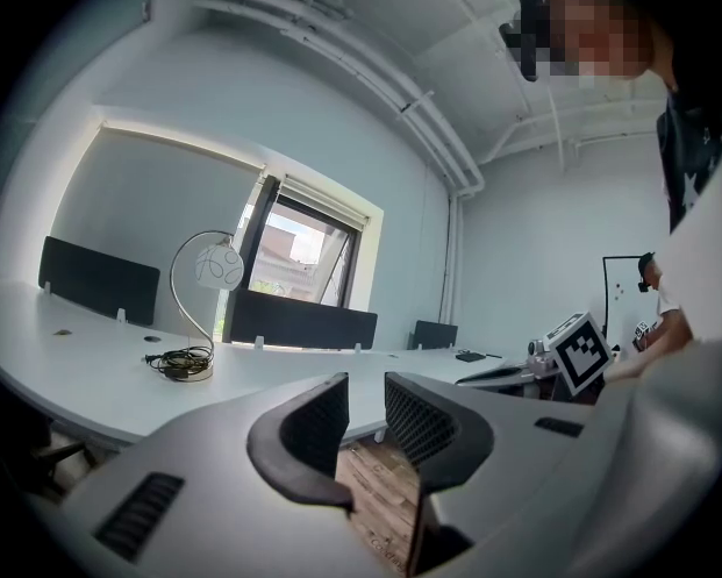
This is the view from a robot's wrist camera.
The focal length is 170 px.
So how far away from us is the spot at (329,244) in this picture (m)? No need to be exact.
1.3 metres from the camera.
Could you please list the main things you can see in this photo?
Desks, dark divider panels, window, lamp, coiled cord, marker cube, people, ceiling pipes, gripper jaws
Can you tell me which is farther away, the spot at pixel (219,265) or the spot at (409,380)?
Probably the spot at pixel (219,265).
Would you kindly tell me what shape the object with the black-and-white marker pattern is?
It is shaped like a cube.
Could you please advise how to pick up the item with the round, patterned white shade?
Gently, by its curved metal stem
